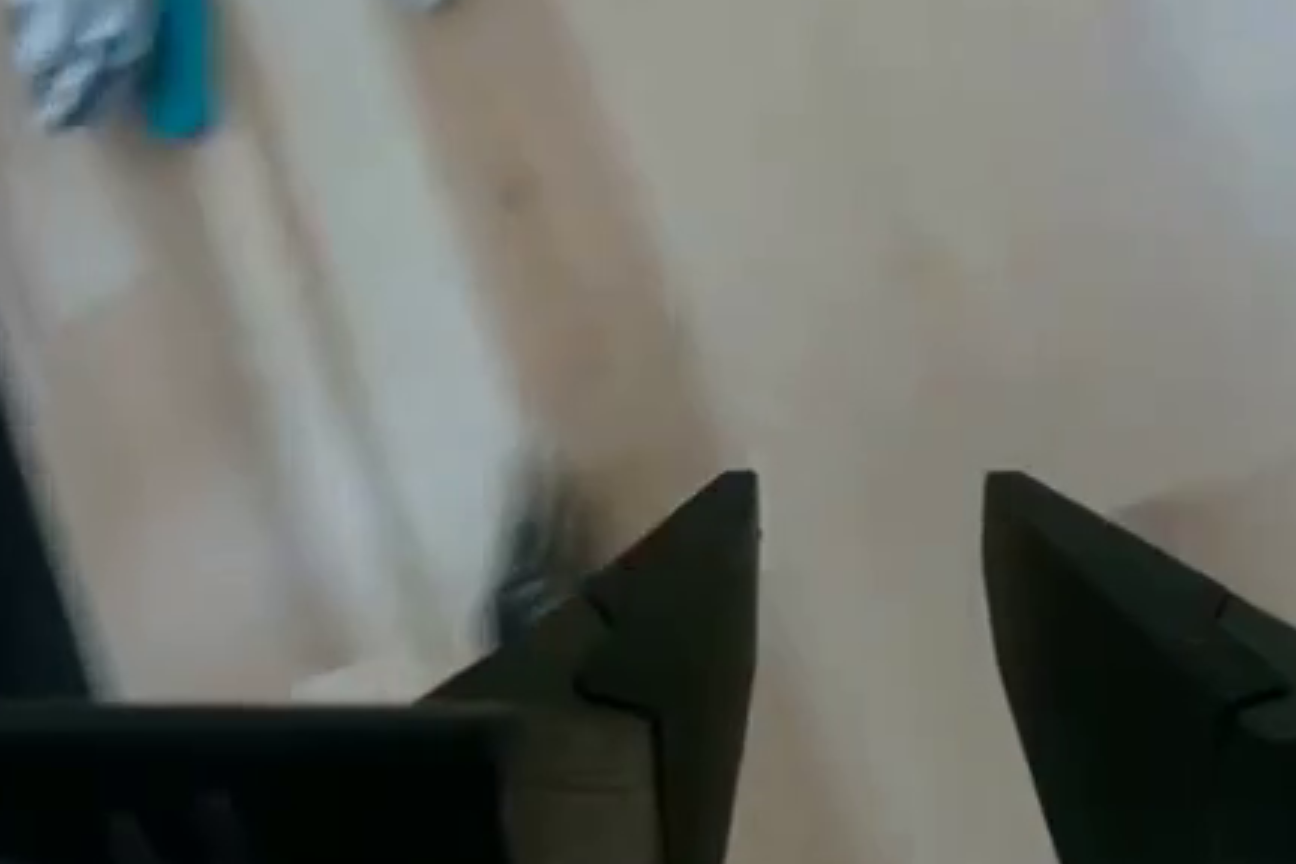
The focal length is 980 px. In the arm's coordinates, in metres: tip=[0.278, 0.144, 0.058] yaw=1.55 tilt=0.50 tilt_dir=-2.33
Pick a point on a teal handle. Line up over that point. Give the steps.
Teal handle: at (181, 91)
Spot straight below the gripper: (986, 447)
Offset right in the image: about -0.174 m
Offset up in the image: about 0.071 m
Image right, in the arm's axes = (cos(yaw), sin(yaw)) = (cos(1.55), sin(1.55)) = (0.021, 1.000)
Image up, in the arm's axes = (-sin(yaw), cos(yaw)) = (-1.000, 0.021)
Move = offset right * image right + offset up * image up = -0.174 * (0.021, 1.000) + 0.071 * (-1.000, 0.021) = (-0.075, -0.173) m
New position = tip + move = (0.278, 0.144) + (-0.075, -0.173) = (0.203, -0.029) m
Length of the move = sqrt((-0.075)^2 + (-0.173)^2) = 0.189 m
Lined up already (within 0.02 m)? 0.189 >= 0.02, so no
